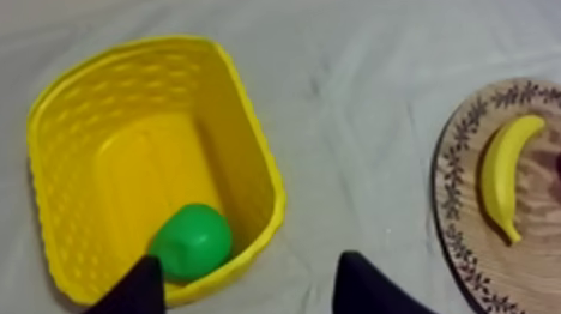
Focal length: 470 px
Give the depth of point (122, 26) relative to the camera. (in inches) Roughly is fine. 22 inches.
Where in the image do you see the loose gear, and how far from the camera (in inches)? No loose gear in this image.
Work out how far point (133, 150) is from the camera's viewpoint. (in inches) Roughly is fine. 19 inches.
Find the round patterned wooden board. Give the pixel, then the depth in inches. (536, 275), 17 inches
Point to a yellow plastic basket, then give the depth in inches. (248, 138), 15 inches
